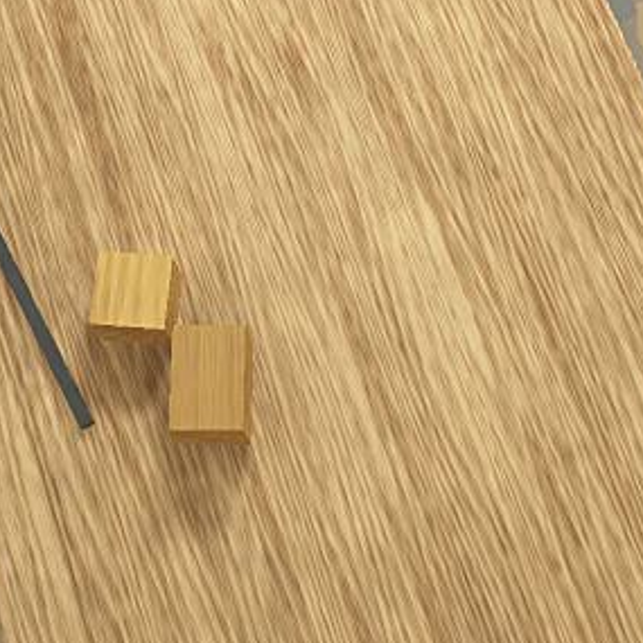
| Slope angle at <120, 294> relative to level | 0° |
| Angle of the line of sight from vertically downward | 14° |
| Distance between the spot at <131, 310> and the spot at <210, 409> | 10 cm |
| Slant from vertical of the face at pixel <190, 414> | 90° |
